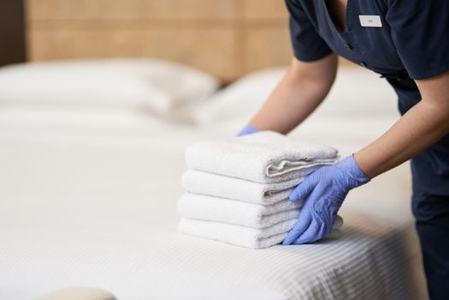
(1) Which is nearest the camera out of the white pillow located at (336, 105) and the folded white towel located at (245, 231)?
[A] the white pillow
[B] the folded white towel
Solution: B
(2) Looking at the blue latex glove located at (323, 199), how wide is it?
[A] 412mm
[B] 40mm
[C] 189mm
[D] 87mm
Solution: D
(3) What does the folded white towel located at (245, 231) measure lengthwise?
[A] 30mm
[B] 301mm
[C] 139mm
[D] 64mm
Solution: B
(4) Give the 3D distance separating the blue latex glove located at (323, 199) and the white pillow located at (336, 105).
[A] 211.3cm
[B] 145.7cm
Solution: B
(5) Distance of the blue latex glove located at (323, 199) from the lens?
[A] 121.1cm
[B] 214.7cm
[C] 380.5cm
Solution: B
